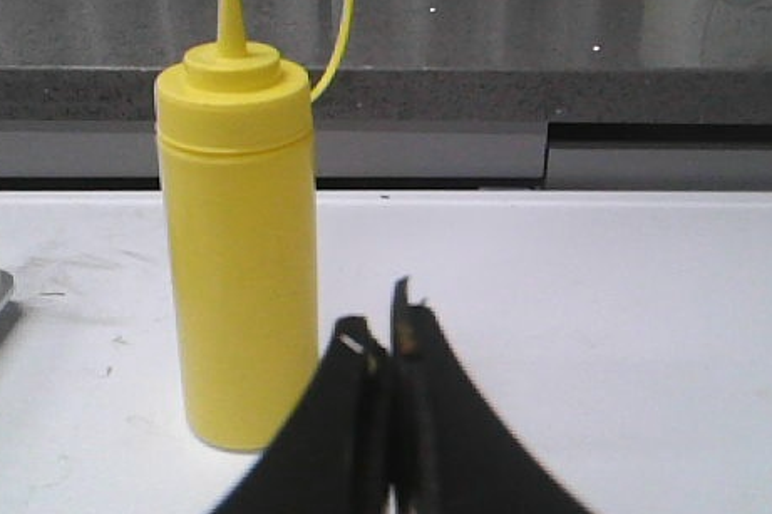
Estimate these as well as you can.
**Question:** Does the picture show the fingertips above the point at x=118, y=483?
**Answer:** Yes

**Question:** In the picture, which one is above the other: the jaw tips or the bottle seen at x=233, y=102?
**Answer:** The bottle seen at x=233, y=102

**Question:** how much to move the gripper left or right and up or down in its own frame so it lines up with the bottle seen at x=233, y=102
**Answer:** 5.6 centimeters to the left, 2.1 centimeters down

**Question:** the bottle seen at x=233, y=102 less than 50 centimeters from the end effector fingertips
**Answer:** Yes

